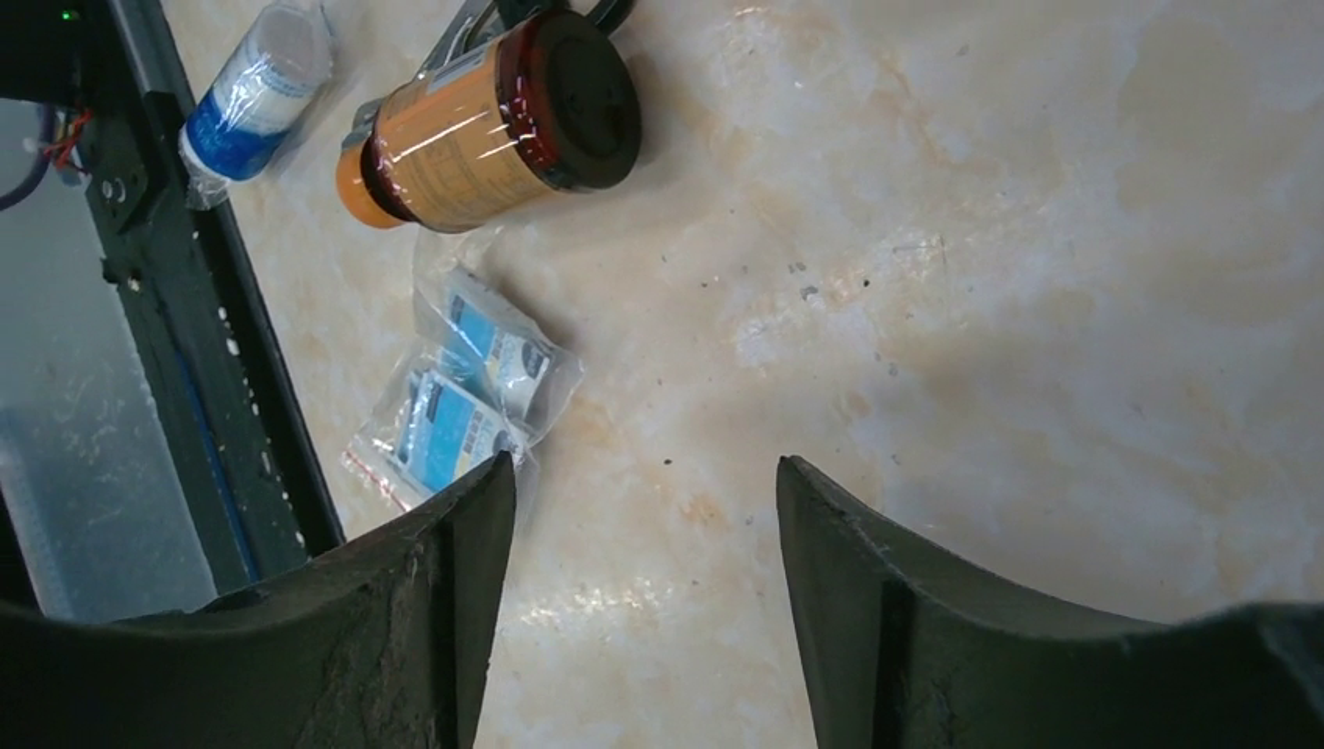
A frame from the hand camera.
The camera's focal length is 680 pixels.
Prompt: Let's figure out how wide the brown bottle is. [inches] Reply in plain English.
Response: Width-wise, the brown bottle comes in at 1.5 in.

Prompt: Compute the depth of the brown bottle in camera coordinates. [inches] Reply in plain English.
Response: Seen from the camera, the brown bottle lies at a depth of 6.3 in.

